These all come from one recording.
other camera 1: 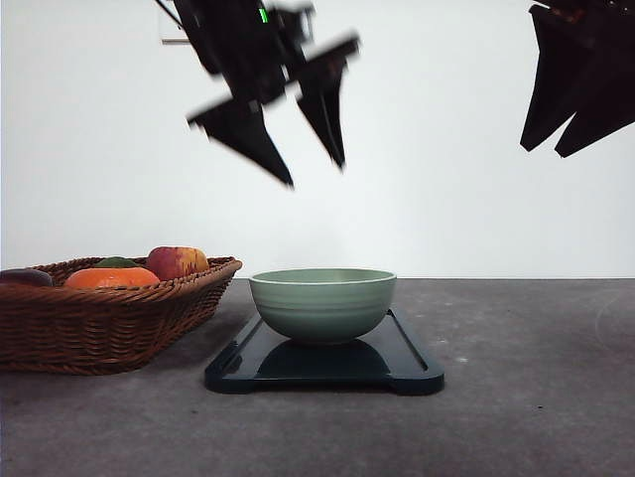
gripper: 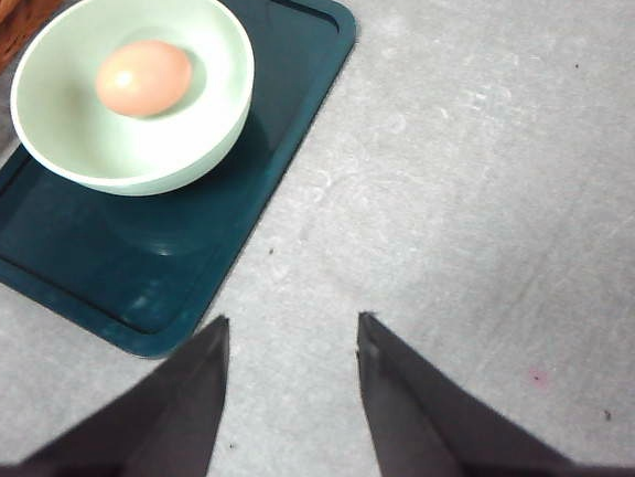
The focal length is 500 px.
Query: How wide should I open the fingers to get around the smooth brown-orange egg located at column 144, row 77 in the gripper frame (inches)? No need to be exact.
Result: about 2 inches
